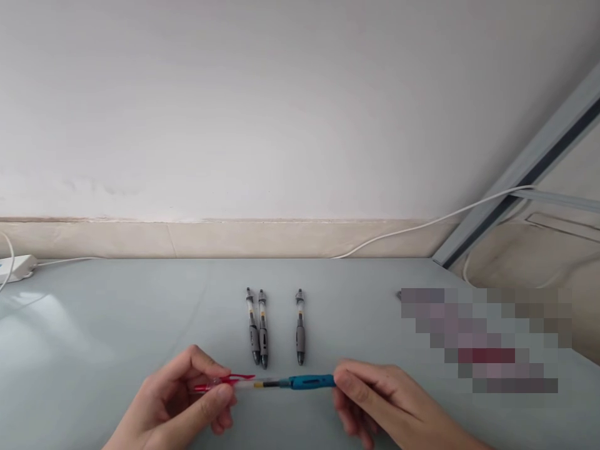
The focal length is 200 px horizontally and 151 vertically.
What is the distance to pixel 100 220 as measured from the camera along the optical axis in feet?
1.030

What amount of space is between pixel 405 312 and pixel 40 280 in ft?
2.529

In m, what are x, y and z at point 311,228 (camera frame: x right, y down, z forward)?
(0.020, 0.011, 0.451)

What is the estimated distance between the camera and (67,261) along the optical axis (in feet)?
1.040

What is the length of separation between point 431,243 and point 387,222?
153 millimetres

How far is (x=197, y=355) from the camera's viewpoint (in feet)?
0.543

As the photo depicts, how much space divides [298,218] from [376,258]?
262mm

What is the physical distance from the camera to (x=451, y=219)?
0.536 meters

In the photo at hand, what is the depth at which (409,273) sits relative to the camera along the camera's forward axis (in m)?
0.506

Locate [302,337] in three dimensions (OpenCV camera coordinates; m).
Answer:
(0.001, 0.212, 0.287)

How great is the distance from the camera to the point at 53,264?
30.5 centimetres

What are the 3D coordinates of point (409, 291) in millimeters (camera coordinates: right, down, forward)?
(180, 153, 405)

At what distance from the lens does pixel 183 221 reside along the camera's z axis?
0.371 meters

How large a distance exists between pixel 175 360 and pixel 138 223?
0.335 metres

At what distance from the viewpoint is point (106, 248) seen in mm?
349

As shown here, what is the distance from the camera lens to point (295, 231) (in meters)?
0.444
